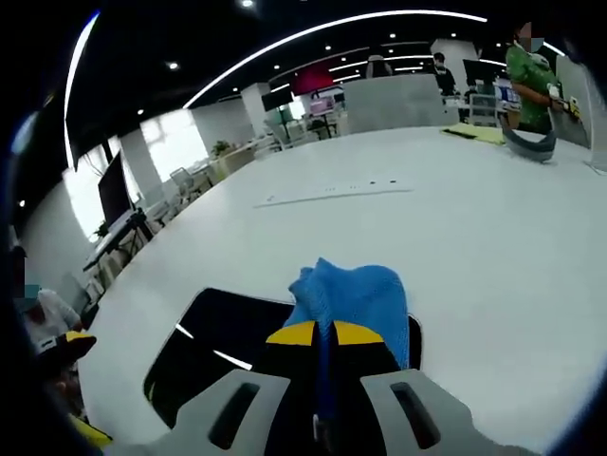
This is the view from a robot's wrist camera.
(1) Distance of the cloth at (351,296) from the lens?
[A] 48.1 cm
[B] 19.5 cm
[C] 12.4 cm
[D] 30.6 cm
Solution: C
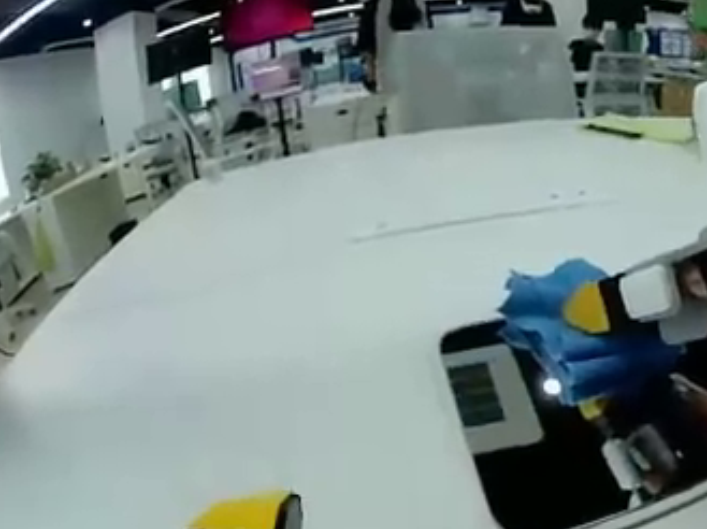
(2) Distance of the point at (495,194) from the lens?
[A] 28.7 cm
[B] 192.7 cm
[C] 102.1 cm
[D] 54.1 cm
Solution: D
